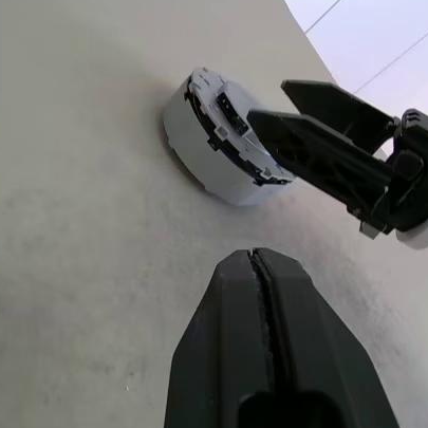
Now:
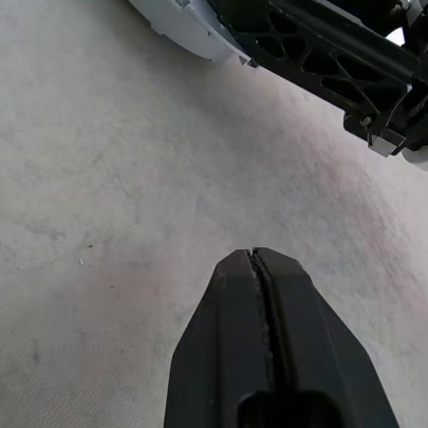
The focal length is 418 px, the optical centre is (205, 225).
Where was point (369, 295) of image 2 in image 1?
hidden
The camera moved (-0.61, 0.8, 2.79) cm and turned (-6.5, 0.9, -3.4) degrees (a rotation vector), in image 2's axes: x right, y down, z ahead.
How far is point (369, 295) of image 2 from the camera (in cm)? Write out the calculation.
Same point in image 1: hidden, so can't triangulate
Depth ≈ 22.3 cm
